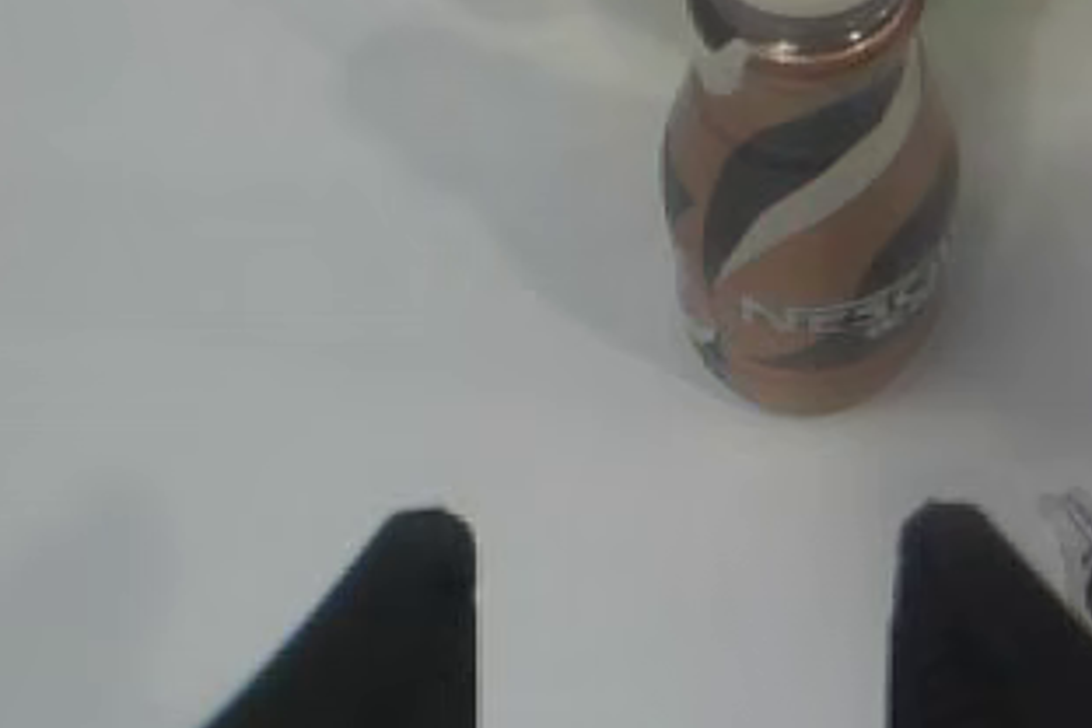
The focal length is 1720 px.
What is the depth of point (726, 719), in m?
0.353
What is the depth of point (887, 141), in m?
0.289
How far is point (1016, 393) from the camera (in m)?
0.379
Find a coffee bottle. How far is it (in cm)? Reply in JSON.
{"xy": [806, 145], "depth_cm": 28.3}
